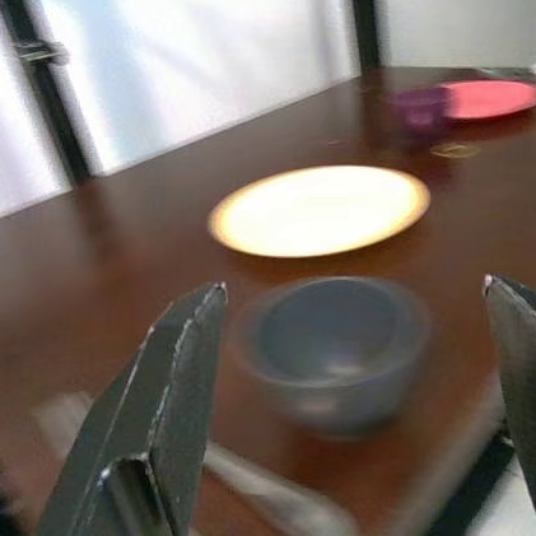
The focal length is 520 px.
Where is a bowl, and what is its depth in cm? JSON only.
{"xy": [331, 345], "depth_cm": 28.7}
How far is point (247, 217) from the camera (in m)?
0.544
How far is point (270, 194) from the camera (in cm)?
58.7
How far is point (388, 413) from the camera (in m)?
0.271
